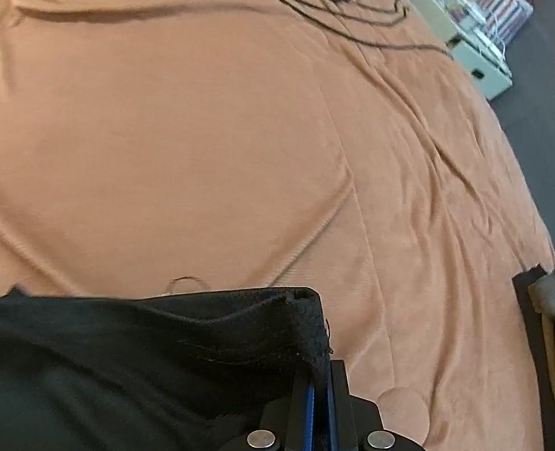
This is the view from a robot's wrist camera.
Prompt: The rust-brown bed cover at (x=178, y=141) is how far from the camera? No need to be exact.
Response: It's about 22 cm away.

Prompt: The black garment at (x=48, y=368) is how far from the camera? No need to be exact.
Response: It's about 11 cm away.

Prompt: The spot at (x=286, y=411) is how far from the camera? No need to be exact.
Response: It's about 8 cm away.

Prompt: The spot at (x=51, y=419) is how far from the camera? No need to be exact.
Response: It's about 9 cm away.

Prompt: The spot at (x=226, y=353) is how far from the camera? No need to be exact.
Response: It's about 13 cm away.

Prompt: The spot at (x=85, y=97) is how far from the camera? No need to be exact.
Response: It's about 20 cm away.

